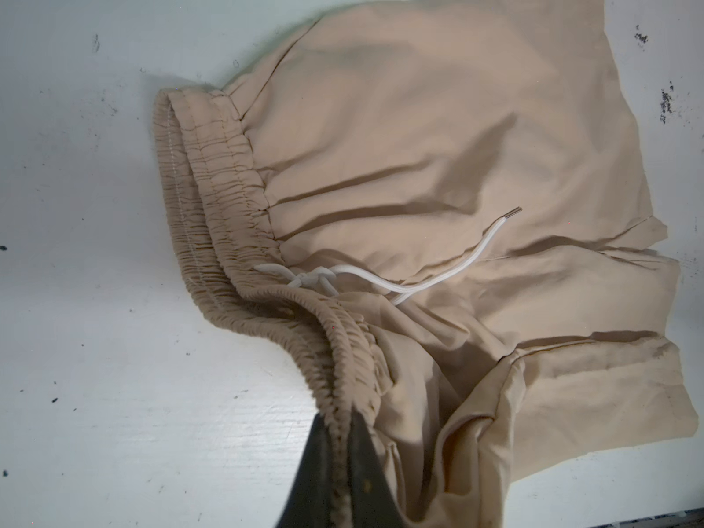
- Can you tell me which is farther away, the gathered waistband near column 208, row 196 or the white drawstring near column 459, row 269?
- The more distant is the white drawstring.
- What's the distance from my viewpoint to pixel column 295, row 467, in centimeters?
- Somewhere near 22.0 centimeters.
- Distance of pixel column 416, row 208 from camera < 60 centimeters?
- Yes.
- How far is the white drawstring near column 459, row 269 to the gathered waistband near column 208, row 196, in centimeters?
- About 21.3 centimeters apart.
